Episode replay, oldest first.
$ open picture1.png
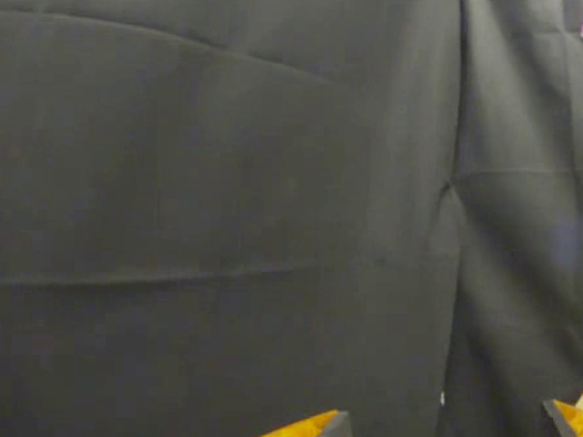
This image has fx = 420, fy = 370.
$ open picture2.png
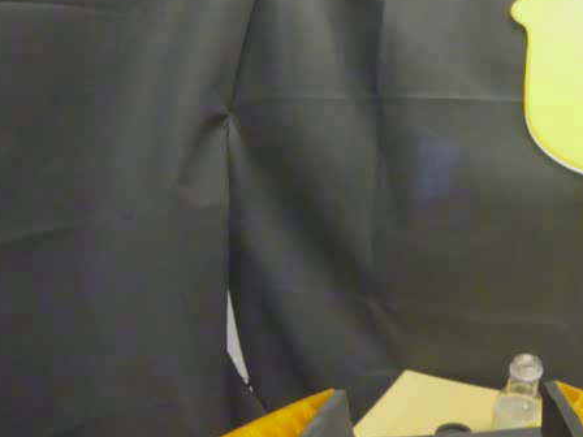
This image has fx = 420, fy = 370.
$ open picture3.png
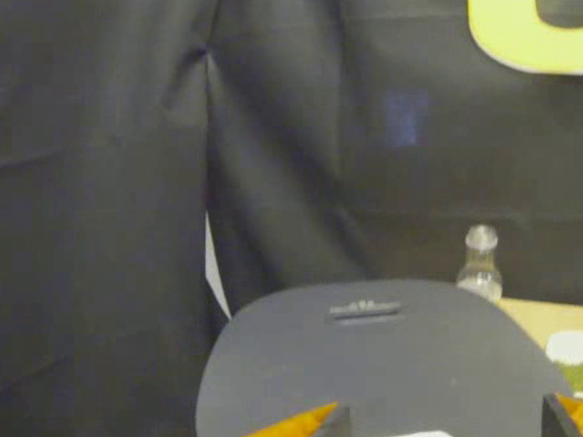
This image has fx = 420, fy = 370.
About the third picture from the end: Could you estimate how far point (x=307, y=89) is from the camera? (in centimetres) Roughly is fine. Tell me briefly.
Point (x=307, y=89) lies at roughly 79 cm from the camera.
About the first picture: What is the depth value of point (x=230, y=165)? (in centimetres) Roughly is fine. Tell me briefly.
The distance between the lens and point (x=230, y=165) is 70 cm.
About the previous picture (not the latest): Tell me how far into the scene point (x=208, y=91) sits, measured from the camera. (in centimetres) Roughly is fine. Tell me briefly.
Looking through the camera, point (x=208, y=91) is about 80 cm away.
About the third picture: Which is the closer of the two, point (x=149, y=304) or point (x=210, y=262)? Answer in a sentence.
Of point (x=149, y=304) and point (x=210, y=262), the camera is closer to point (x=149, y=304).
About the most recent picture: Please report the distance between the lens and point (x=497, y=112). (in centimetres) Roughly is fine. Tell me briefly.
Looking through the camera, point (x=497, y=112) is about 61 cm away.
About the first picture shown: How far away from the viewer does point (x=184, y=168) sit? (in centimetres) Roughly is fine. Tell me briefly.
Point (x=184, y=168) is at a depth of 65 cm.
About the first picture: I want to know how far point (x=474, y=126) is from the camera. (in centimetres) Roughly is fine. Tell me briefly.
The camera's distance to point (x=474, y=126) comes out to 98 cm.
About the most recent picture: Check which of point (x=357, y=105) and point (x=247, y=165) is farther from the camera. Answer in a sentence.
Comparing how far point (x=357, y=105) and point (x=247, y=165) are from the camera, the farther is point (x=247, y=165).
